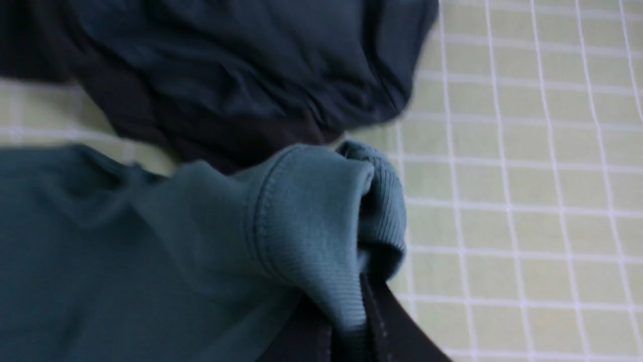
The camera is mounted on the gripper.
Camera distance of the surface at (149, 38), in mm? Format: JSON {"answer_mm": 371}
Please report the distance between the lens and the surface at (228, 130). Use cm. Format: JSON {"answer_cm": 39.9}
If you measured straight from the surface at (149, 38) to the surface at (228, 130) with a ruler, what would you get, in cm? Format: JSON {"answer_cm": 9.5}
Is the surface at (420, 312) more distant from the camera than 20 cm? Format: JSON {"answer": true}
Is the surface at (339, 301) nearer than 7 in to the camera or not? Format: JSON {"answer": true}
